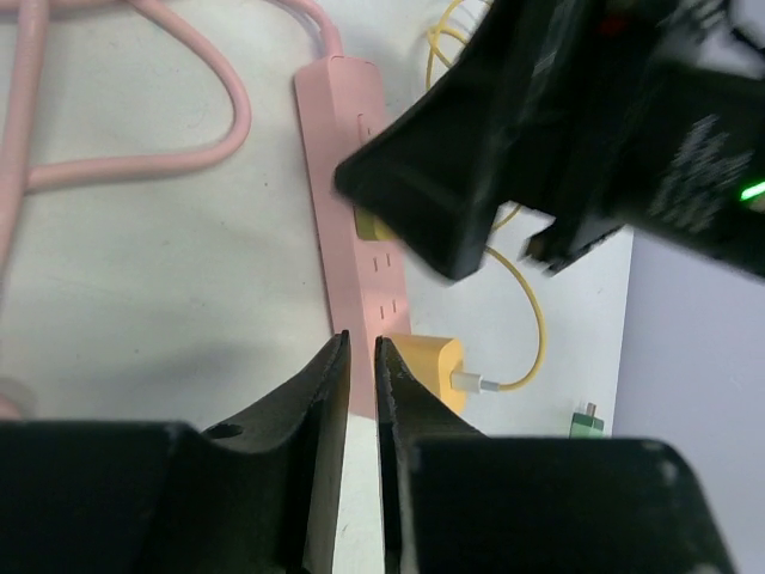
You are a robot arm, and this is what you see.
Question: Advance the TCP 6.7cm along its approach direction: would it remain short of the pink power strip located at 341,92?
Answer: Yes

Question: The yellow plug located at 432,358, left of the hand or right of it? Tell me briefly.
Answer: The answer is right.

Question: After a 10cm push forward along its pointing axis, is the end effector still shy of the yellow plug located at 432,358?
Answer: No

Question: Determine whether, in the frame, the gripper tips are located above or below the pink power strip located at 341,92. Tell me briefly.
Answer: The gripper tips appear below the pink power strip located at 341,92 in the frame.

